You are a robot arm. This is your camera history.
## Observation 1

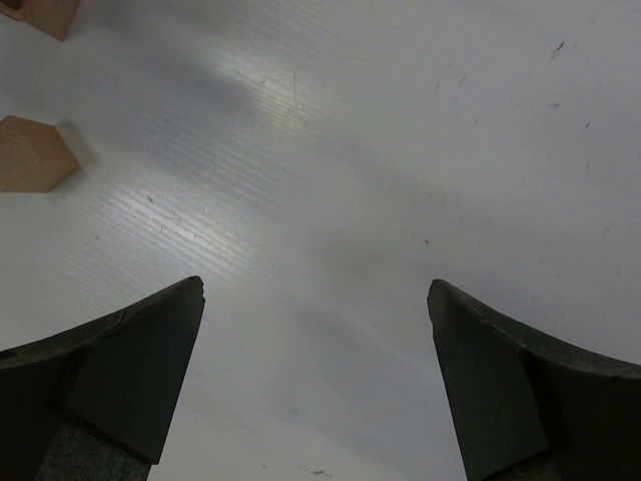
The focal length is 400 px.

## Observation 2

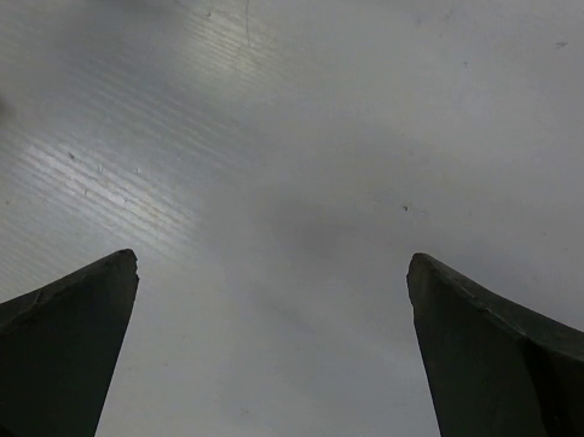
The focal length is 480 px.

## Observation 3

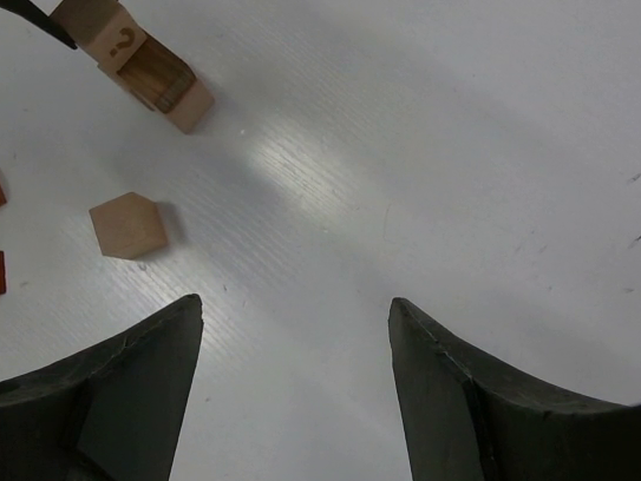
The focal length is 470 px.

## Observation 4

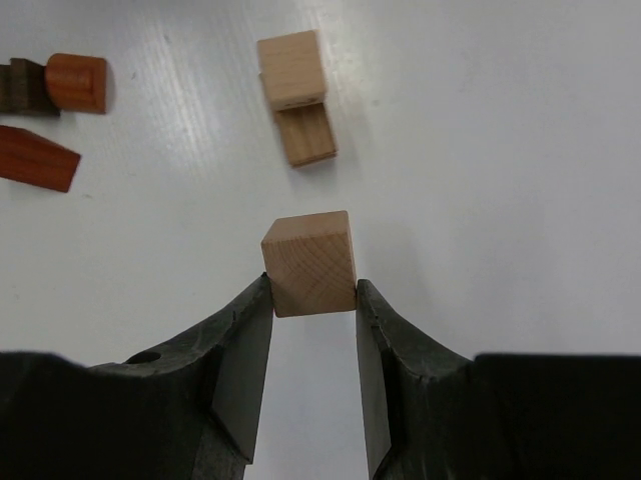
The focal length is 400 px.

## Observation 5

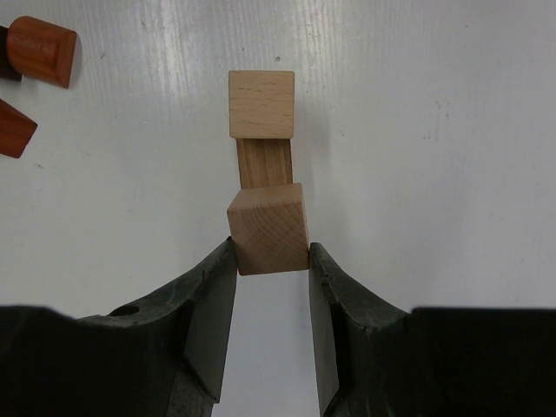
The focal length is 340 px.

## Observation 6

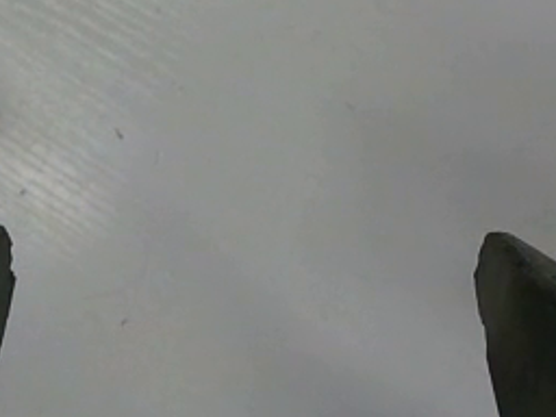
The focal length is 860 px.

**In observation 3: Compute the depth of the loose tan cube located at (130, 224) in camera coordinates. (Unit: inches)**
10.6

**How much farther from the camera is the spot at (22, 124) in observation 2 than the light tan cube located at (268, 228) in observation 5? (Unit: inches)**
3.8

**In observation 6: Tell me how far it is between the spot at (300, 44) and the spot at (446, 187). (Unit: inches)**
2.8

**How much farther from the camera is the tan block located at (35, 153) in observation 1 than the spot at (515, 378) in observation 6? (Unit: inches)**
3.1

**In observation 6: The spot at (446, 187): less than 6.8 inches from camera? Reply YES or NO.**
NO

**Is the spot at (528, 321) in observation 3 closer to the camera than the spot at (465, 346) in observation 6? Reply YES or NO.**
YES

